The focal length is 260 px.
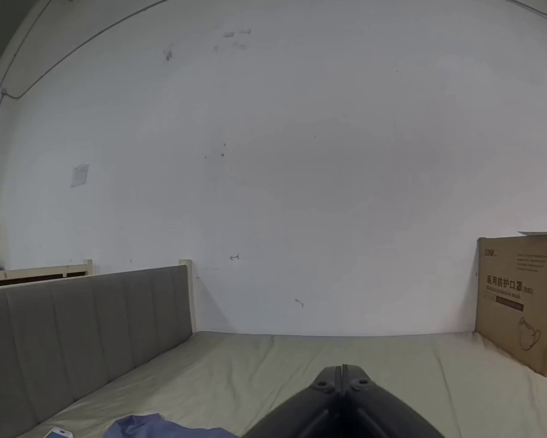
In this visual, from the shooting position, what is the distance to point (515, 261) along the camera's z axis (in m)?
0.69

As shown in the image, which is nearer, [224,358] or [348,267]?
[224,358]

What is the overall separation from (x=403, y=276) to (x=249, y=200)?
2.791 ft

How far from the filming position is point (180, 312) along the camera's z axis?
118.1 cm

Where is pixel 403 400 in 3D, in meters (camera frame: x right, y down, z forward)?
(0.327, 0.486, 0.514)

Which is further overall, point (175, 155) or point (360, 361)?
point (175, 155)

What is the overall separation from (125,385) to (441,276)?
1403 millimetres

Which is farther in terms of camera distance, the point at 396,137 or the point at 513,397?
the point at 396,137

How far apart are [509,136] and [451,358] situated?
4.176 ft

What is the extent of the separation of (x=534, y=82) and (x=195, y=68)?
7.429 ft

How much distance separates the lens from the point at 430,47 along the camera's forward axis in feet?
3.93

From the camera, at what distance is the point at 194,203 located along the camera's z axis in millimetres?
1411

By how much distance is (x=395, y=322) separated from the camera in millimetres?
1075

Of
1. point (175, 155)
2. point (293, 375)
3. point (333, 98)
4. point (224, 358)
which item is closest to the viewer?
point (293, 375)

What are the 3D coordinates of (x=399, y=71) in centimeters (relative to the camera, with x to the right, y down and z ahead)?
(64.8, -87.2, 122.4)

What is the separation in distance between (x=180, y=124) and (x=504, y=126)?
1.90 metres

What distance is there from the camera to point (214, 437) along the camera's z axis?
1.409 ft

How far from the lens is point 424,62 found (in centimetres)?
119.7

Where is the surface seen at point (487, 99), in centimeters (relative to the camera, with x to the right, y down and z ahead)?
(116.9, -78.1, 107.4)

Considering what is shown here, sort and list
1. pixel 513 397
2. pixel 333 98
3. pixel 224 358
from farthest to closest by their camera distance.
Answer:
pixel 333 98 → pixel 224 358 → pixel 513 397

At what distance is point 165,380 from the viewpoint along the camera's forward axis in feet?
2.37

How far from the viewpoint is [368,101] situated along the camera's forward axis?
49.01 inches

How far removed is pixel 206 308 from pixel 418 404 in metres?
1.12
